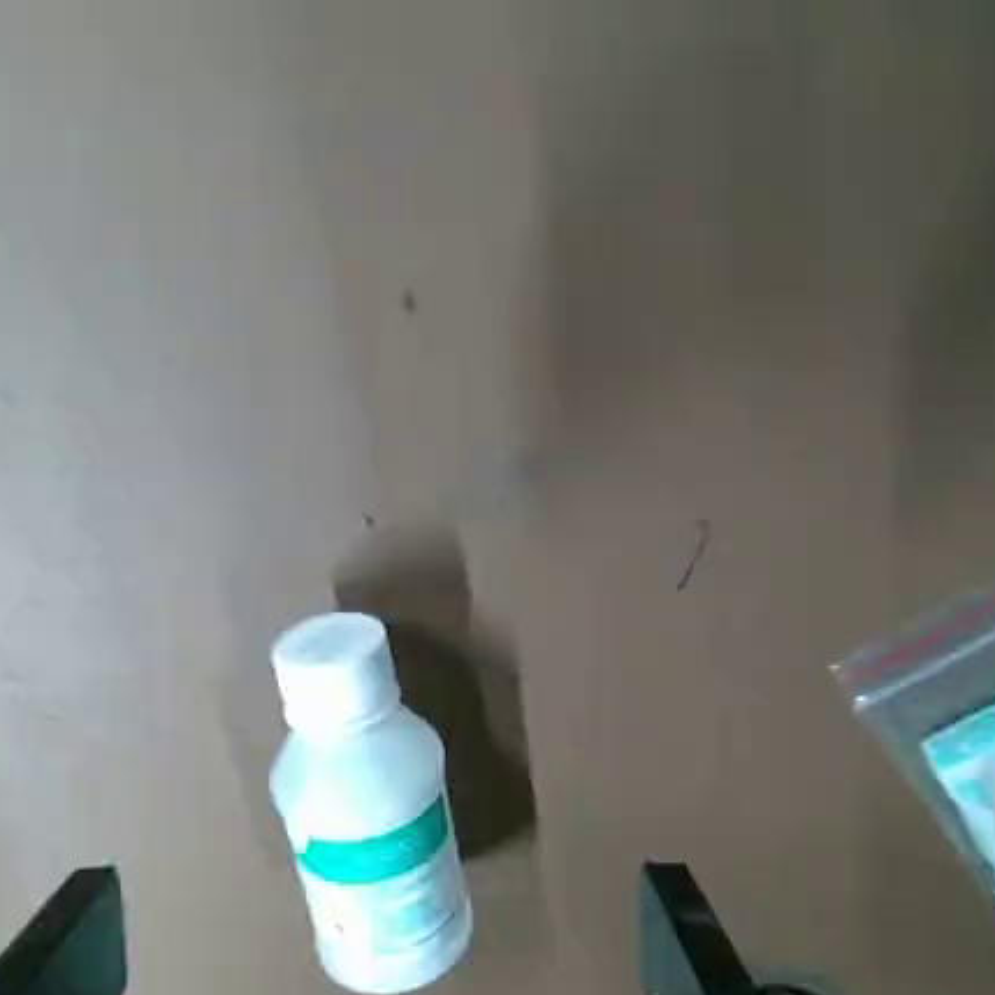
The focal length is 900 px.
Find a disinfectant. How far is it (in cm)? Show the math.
Location: (360, 808)
Endpoints: (318, 615), (412, 989)
Apparent size = sqrt((412 - 318)^2 + (989 - 615)^2) = 386 px
Actual size ≈ 10.5 cm
Depth = focal length * actual size / apparent size = 900 * 10.5 / 386 = 24.5 cm
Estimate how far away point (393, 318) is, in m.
0.21
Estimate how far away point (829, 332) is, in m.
0.21
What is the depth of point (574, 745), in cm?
26.3
